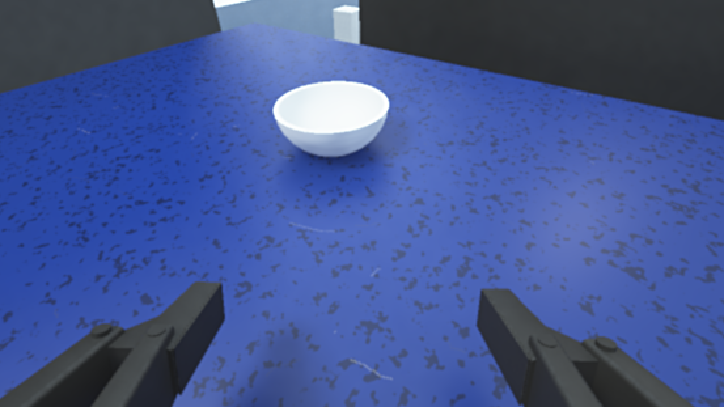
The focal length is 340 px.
I'd like to know which is nearer the camera: pixel (108, 41) or the bowl at (331, 114). Answer: The bowl at (331, 114)
Which one is less deep in the scene, pixel (499, 132) or pixel (261, 326)? Answer: Pixel (261, 326)
Which is the far one, pixel (178, 77) or pixel (424, 199)? Answer: Pixel (178, 77)
Pixel (698, 181): more than 20 in from the lens or not? Answer: Nope
